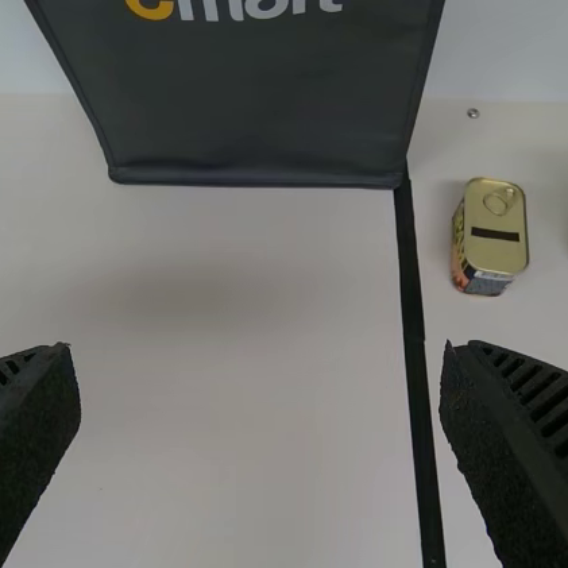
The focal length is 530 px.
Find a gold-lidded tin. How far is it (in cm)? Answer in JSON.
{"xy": [490, 221], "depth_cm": 46.7}
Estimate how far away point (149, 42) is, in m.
0.392
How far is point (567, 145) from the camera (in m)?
0.569
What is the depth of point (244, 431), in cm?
43.3
